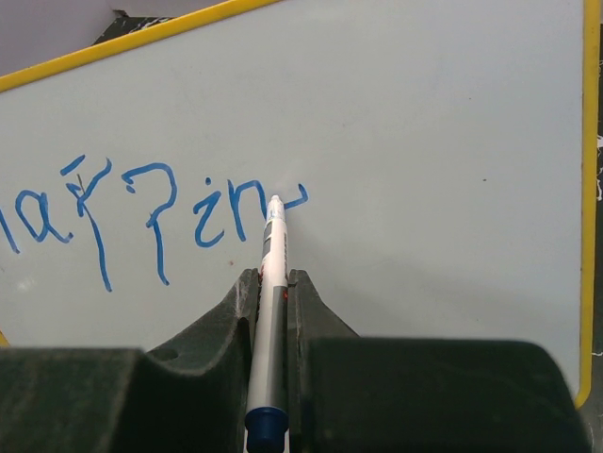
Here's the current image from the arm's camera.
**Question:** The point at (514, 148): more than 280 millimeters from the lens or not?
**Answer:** No

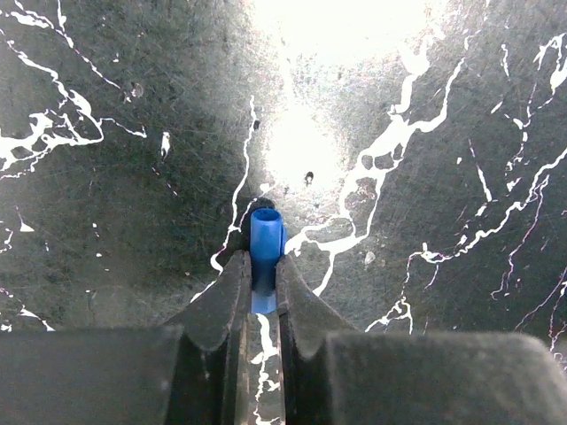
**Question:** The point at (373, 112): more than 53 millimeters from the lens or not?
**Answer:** Yes

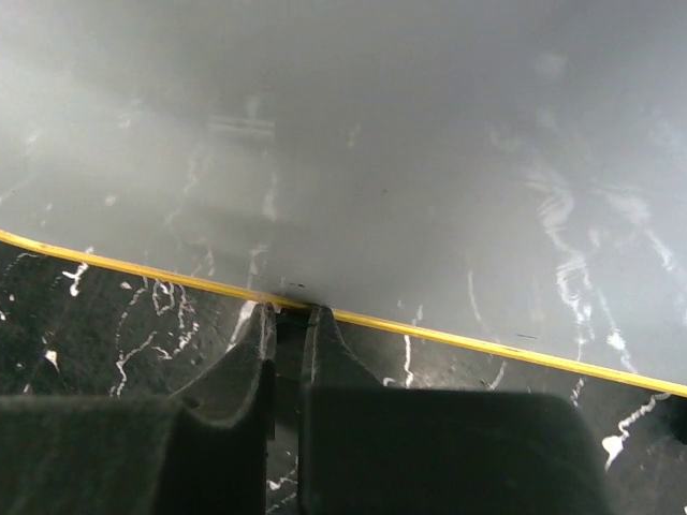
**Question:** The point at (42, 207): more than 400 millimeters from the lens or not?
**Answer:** No

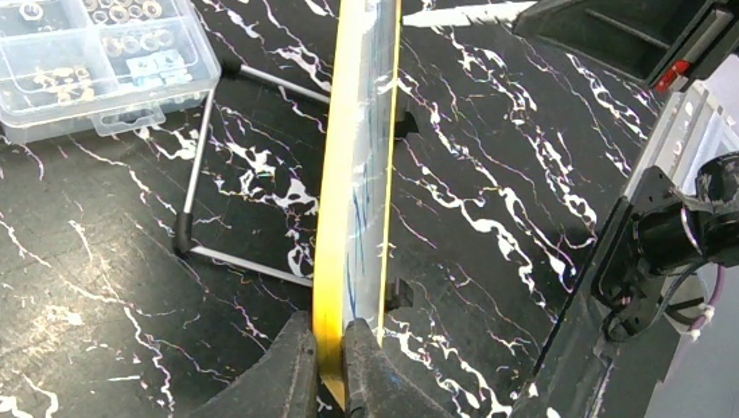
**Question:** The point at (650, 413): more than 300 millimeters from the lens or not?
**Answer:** Yes

